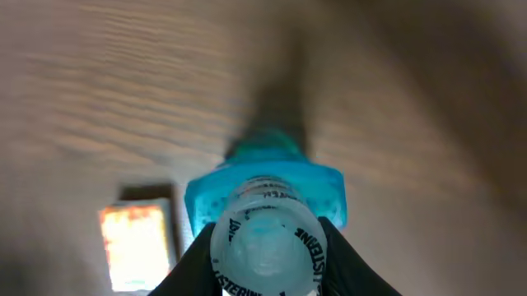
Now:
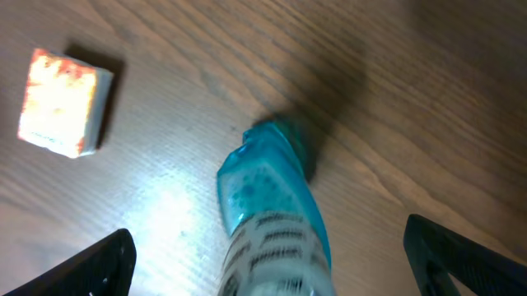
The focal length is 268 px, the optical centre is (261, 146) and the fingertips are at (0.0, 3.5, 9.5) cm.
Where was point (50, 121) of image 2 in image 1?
[137, 266]
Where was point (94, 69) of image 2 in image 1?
[155, 204]
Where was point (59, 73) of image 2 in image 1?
[131, 222]
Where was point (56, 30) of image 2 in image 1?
[107, 183]
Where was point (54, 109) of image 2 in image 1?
[136, 254]
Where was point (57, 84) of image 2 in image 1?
[132, 232]
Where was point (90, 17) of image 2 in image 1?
[129, 160]
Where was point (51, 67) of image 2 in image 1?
[121, 219]
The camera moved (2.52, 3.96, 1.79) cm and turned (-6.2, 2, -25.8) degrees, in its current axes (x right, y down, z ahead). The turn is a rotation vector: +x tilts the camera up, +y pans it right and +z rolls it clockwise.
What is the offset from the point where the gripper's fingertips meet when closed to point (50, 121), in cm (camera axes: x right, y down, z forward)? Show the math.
In image 1: (137, 266)
Lens distortion: small
Corrected for the turn = (137, 266) rotated by (6.2, -2, 25.8) degrees = (96, 169)
Shift in y = 169 - 121 = 48 px
Pixels from centre = 169 - 146 = 23 px
Depth = (focal length · move down - pixels from centre · move ahead) / shift = (268 · 3.96 - 23 · 1.79) / 48 = (1061.28 - 41.17) / 48 = 1020.11 / 48 = 21.3 cm
Right of the camera ≈ -17.0 cm
Down from the camera ≈ -2.0 cm
From the fingertips = (right, down, depth) - fingertips = (-17.0, -2.0, 21.3) - (0.0, 3.5, 9.5) = (-17.0, -5.5, 11.8) cm
Is that point where the fingertips would close? no
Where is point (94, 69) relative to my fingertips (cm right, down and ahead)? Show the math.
In image 1: (155, 204)
Lens distortion: small
Corrected for the turn = (155, 204) rotated by (6.2, -2, 25.8) degrees = (137, 122)
Shift in y = 122 - 69 = 53 px
Pixels from centre = 122 - 146 = -24 px
Depth = (focal length · move down - pixels from centre · move ahead) / shift = (268 · 3.96 - (-24) · 1.79) / 53 = (1061.28 - (-42.96)) / 53 = 1104.24 / 53 = 20.8 cm
Right of the camera ≈ -13.1 cm
Down from the camera ≈ -6.1 cm
From the fingertips = (right, down, depth) - fingertips = (-13.1, -6.1, 20.8) - (0.0, 3.5, 9.5) = (-13.1, -9.6, 11.3) cm
Is that point where the fingertips would close? no
